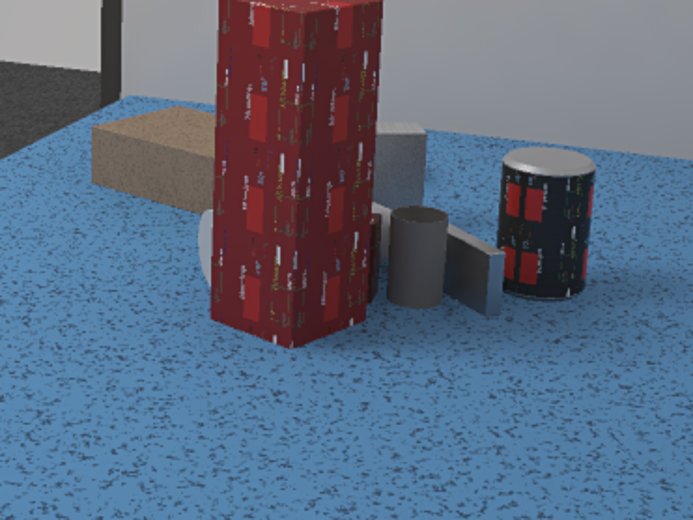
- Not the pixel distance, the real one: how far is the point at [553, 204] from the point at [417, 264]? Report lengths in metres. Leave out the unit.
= 0.118
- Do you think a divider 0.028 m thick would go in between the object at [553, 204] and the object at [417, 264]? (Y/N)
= Y
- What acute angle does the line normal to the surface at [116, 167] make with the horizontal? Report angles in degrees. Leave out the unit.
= 0
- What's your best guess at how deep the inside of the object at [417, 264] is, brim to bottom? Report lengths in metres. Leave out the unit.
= 0.062
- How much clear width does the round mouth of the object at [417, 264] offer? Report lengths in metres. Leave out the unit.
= 0.043
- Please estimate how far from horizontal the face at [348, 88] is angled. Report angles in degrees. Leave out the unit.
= 90
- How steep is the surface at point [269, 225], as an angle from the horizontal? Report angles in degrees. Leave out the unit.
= 90
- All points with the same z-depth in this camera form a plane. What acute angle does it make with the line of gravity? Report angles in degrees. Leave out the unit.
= 19
